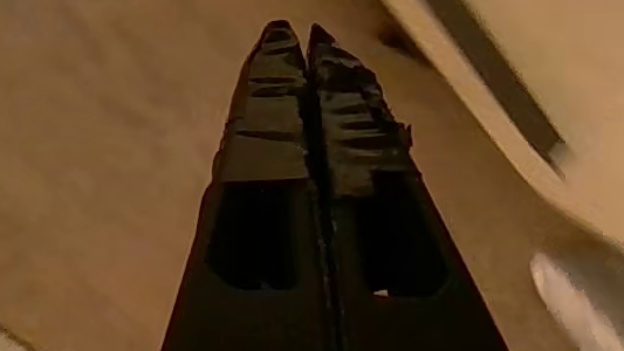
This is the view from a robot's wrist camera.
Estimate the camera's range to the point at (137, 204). 0.675 meters
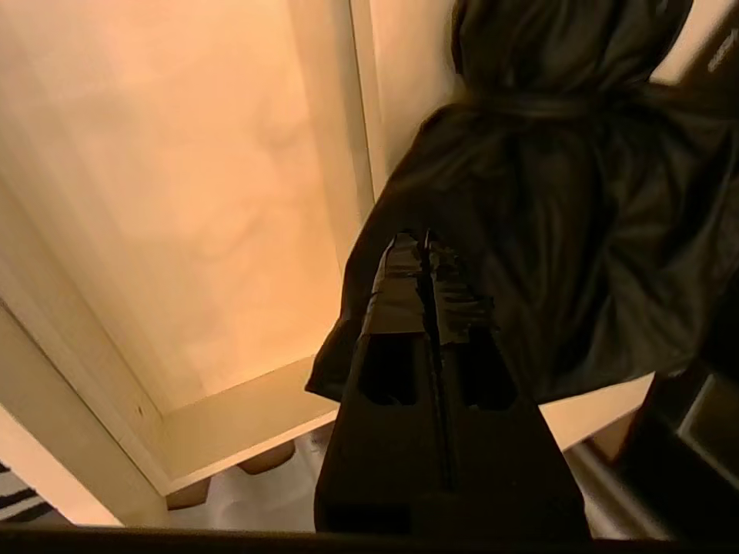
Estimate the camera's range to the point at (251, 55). 0.288 meters
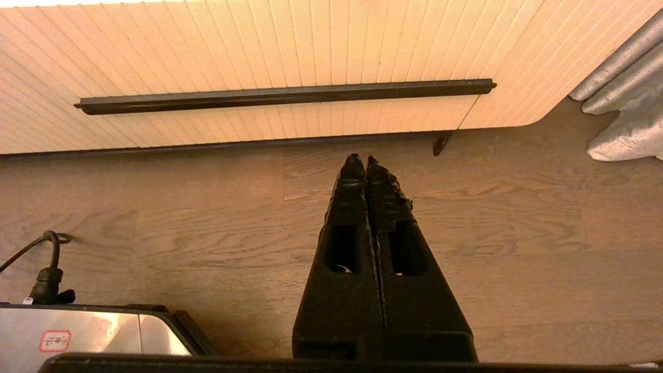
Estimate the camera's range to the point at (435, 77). 0.466 meters
